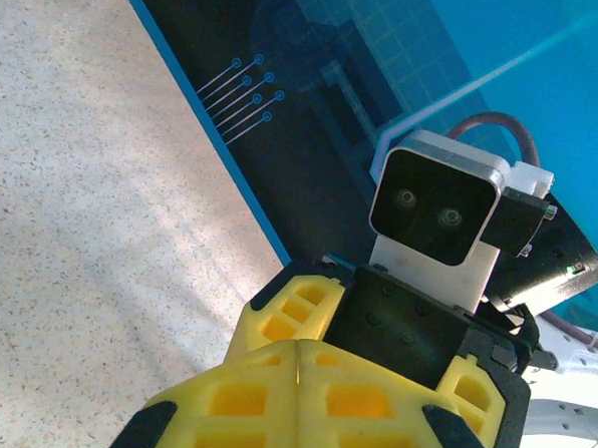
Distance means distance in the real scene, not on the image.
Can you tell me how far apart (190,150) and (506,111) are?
0.486 meters

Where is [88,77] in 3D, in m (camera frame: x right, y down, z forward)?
(-0.256, -0.178, 0.465)

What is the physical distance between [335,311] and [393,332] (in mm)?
30

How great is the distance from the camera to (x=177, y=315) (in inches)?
16.08

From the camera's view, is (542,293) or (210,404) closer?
(210,404)

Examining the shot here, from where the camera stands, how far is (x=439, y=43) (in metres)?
0.598

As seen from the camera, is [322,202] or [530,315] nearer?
[530,315]

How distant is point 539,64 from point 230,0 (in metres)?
0.511

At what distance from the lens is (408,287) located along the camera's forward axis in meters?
0.170

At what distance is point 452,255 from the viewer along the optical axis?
0.153m

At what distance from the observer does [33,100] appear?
0.375 metres

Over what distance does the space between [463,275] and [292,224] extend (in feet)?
1.873

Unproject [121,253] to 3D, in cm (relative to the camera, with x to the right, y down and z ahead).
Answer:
(-17.5, 2.9, 38.3)

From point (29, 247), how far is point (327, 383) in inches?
12.65

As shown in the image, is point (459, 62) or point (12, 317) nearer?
point (12, 317)

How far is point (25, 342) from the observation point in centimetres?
27.1

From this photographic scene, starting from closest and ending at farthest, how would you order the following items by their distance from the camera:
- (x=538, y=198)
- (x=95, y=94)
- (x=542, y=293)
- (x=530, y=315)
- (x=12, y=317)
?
1. (x=538, y=198)
2. (x=542, y=293)
3. (x=530, y=315)
4. (x=12, y=317)
5. (x=95, y=94)

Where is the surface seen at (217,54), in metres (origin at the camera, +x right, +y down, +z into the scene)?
(-0.149, -0.310, 0.703)

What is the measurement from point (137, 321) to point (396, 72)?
52.5 centimetres

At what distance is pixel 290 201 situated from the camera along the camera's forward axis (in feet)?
2.366

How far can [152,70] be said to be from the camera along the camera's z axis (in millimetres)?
605

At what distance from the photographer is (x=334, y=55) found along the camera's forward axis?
2.121 ft

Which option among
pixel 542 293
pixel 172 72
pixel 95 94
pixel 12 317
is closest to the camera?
pixel 542 293
